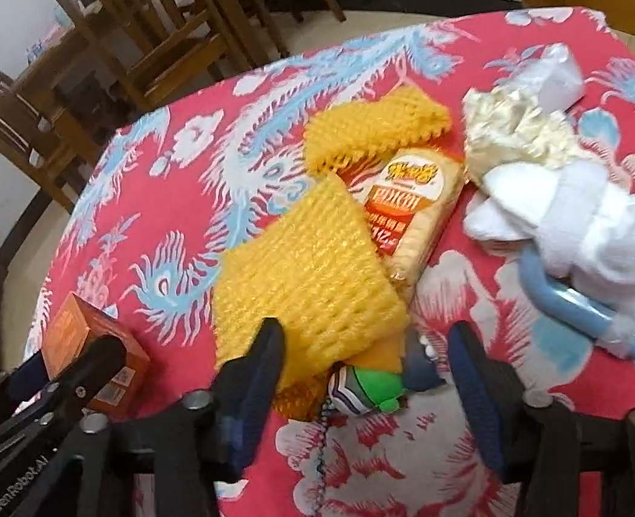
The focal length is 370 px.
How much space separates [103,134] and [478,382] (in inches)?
61.86

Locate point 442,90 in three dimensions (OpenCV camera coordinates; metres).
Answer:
(0.084, -0.115, 0.226)

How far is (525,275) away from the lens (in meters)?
0.133

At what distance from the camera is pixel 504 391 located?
0.077 meters

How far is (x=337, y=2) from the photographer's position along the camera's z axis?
63.82 inches

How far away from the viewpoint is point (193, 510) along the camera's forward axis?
0.050 metres

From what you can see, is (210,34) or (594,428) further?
(210,34)

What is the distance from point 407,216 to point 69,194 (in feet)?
6.887

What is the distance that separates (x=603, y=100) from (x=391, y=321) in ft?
0.658

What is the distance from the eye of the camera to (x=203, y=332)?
0.201 meters

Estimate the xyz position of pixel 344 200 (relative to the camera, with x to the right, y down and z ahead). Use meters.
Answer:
(0.011, -0.023, 0.149)

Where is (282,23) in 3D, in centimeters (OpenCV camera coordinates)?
(-24.5, -135.2, 185.9)

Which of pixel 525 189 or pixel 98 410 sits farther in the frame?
pixel 98 410

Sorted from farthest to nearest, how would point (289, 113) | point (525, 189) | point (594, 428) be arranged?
1. point (289, 113)
2. point (525, 189)
3. point (594, 428)

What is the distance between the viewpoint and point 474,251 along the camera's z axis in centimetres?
16.0

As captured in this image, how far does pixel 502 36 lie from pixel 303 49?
1.556m

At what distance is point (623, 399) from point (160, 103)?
3.892 ft

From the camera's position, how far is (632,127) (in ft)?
0.494

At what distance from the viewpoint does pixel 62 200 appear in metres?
1.231

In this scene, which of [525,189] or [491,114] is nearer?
[525,189]

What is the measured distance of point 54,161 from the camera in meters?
1.136

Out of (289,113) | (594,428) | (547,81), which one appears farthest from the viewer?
(289,113)

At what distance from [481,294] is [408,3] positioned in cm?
169.0
